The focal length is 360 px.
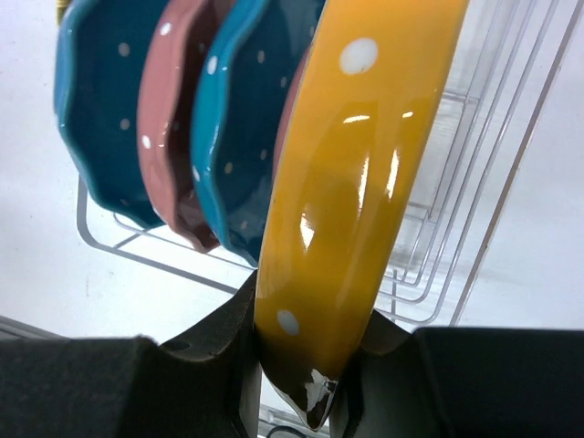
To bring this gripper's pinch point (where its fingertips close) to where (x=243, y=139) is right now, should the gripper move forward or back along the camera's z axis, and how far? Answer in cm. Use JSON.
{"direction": "forward", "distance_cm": 3.4}

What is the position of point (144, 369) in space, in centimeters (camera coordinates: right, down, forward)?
(-1.6, 1.5, 3.7)

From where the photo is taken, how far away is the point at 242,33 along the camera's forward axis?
158mm

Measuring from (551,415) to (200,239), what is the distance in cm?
21.3

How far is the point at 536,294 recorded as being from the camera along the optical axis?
0.33 meters

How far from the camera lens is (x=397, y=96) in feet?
0.18

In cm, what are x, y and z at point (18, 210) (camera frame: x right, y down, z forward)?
(-36.0, -1.4, 45.9)

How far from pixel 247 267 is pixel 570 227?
311 millimetres

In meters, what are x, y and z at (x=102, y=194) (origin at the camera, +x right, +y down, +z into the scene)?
(-0.119, -0.016, 0.219)

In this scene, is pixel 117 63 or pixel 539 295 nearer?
pixel 117 63

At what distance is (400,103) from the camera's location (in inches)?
2.14

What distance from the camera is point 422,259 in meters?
0.35

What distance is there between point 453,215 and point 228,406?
31.3 centimetres

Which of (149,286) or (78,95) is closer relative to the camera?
(78,95)

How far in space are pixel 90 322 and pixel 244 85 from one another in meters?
0.44

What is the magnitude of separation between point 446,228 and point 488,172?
0.06 m

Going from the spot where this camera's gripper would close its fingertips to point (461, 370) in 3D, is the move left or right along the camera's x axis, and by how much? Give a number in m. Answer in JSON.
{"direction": "right", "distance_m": 0.017}

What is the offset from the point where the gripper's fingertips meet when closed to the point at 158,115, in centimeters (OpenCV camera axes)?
(-6.1, -7.2, 1.5)

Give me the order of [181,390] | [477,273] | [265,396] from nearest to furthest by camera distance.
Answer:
[181,390]
[477,273]
[265,396]

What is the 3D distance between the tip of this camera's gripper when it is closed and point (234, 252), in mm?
73

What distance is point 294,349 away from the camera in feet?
0.26

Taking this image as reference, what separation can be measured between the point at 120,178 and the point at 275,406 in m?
0.33

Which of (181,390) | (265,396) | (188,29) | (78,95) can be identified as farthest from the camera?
(265,396)

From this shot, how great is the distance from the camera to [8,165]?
44.7cm

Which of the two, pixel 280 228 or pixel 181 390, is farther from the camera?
pixel 280 228

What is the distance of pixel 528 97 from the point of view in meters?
0.30

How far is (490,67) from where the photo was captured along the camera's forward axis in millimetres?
299
